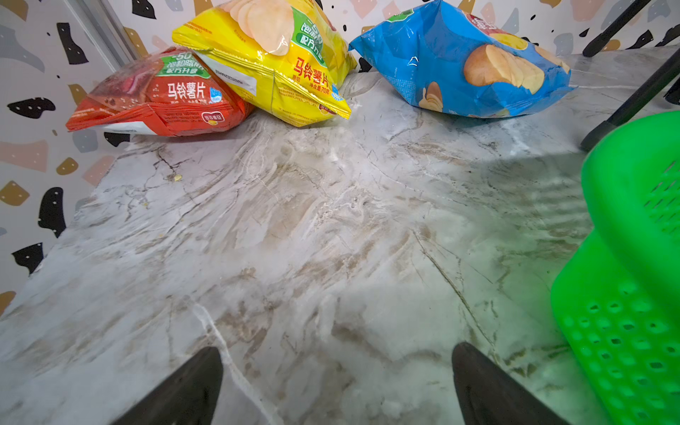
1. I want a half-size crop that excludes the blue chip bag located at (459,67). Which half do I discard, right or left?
right
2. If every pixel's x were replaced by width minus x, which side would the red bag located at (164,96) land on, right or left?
right
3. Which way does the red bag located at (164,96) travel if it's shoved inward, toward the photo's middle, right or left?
right
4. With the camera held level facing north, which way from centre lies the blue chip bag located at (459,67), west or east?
east
